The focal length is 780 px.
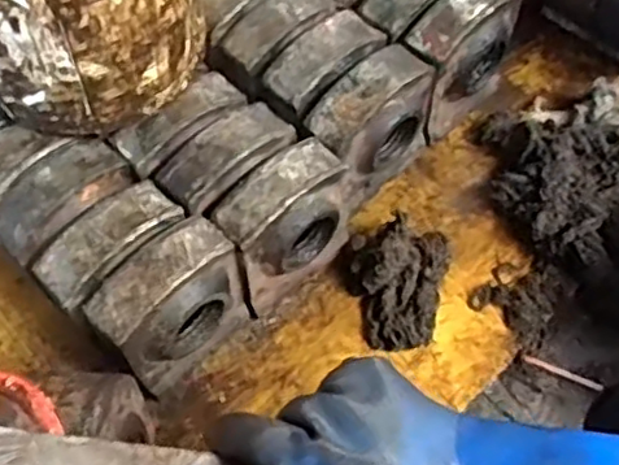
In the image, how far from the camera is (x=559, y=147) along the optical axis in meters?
1.019

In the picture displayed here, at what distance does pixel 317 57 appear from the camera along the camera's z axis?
35.95 inches

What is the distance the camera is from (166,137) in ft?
2.826

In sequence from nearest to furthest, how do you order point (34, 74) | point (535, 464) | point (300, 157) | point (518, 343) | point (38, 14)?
point (535, 464)
point (38, 14)
point (34, 74)
point (300, 157)
point (518, 343)

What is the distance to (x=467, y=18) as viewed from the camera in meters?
0.943

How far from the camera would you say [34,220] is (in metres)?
0.808

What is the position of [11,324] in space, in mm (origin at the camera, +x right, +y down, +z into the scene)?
(-367, 112, 945)

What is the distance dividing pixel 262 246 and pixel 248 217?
0.112ft

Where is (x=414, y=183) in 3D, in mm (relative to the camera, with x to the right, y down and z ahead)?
(141, -66, 1052)

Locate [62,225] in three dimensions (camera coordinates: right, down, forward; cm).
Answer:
(-26.3, -0.8, 81.9)

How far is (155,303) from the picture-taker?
2.482ft

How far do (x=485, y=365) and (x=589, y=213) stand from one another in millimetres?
234

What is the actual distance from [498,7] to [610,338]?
0.428 meters

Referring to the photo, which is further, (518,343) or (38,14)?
(518,343)

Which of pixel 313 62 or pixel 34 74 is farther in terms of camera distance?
pixel 313 62

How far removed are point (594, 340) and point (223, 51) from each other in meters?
0.574

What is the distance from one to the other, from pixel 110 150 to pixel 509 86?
576 millimetres

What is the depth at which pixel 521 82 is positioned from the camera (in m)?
1.154

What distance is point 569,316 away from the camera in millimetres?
961

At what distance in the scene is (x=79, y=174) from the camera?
824 millimetres

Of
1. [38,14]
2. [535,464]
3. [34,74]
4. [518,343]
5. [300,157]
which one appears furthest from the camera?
[518,343]

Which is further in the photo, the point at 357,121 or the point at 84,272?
the point at 357,121

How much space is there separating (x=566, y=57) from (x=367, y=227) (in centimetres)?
44.5
